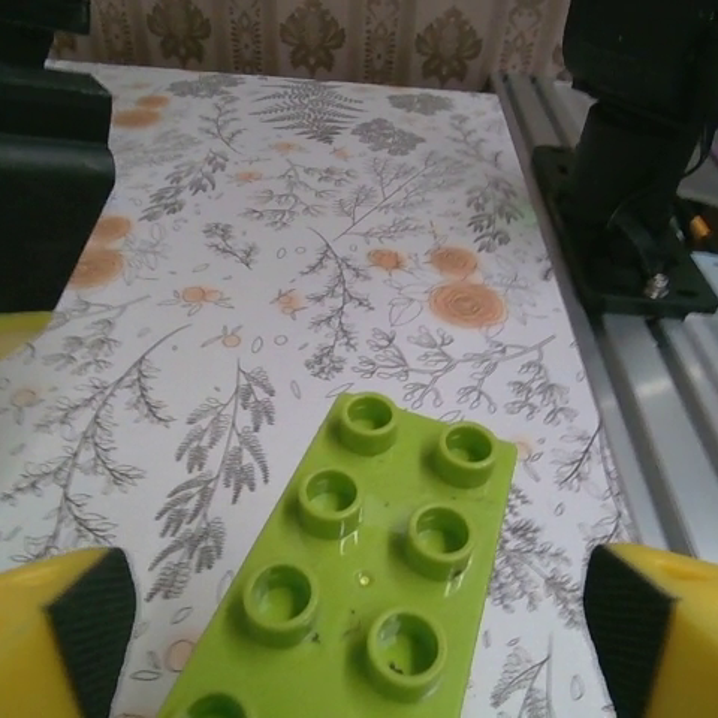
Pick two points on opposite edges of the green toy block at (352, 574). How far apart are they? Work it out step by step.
Physical size ≈ 3.1 cm
Endpoints: (250, 552), (483, 603)
Size in pixels = sqrt((483 - 250)^2 + (603 - 552)^2) = 239 px
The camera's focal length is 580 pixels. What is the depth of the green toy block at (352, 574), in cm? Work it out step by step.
Distance = focal length * physical size / size in pixels = 580 * 3.1 / 239 = 7.5 cm
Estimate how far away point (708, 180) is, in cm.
43.4
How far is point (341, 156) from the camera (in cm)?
43.1
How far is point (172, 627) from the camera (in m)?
0.173
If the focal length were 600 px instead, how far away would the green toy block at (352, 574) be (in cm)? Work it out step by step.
Distance = focal length * physical size / size in pixels = 600 * 3.1 / 239 = 7.8 cm
